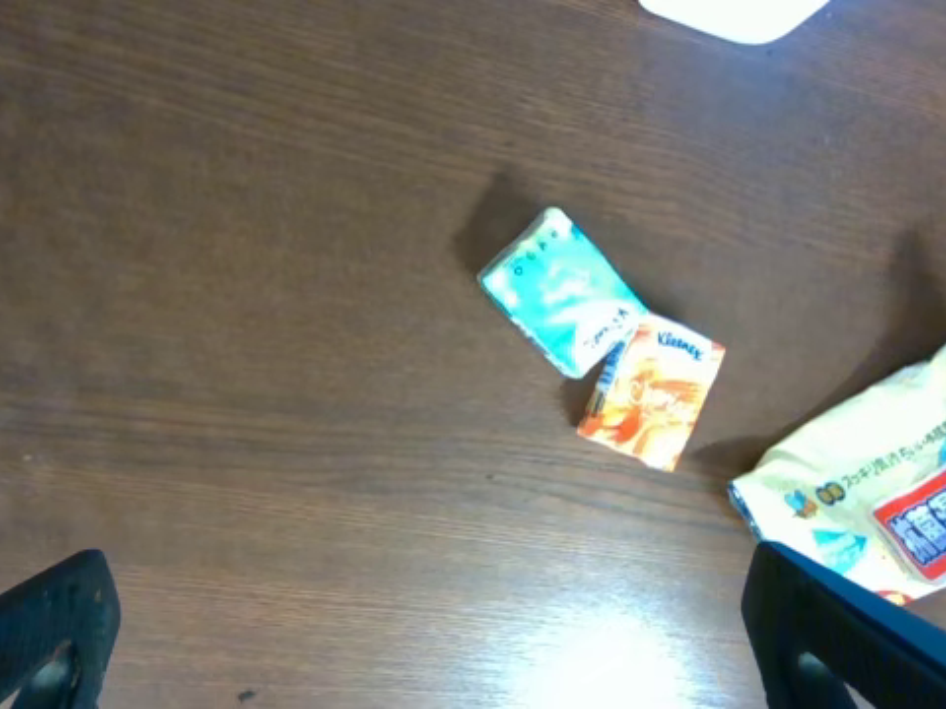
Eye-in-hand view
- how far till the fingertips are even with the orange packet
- 23.3 cm
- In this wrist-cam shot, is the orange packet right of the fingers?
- yes
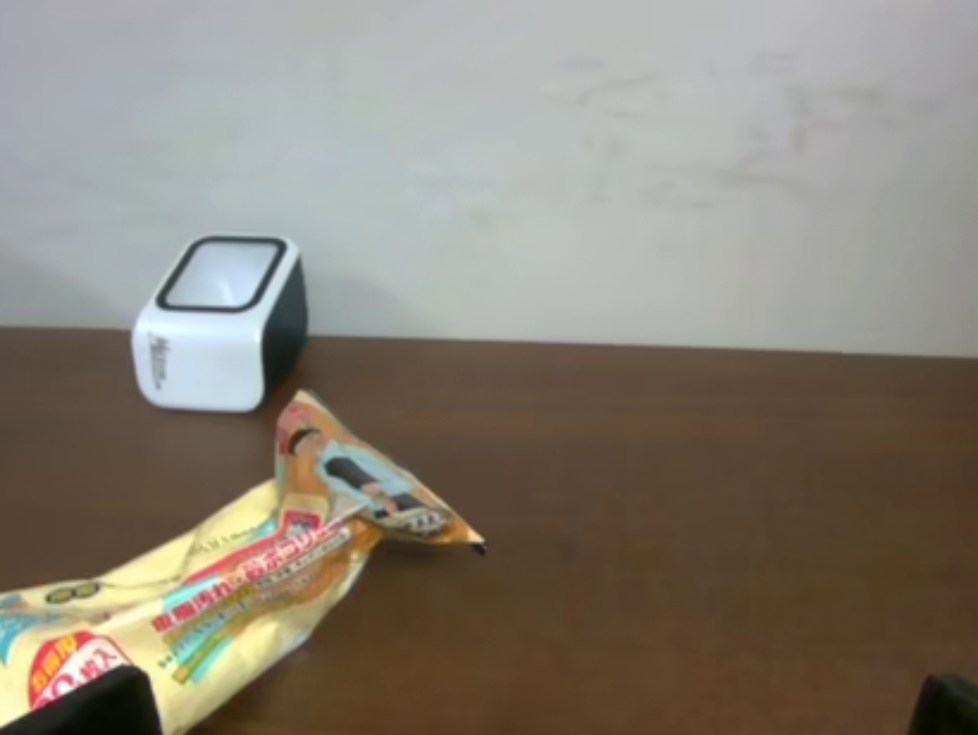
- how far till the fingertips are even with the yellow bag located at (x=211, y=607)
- 16.6 cm
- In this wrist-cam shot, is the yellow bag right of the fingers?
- no
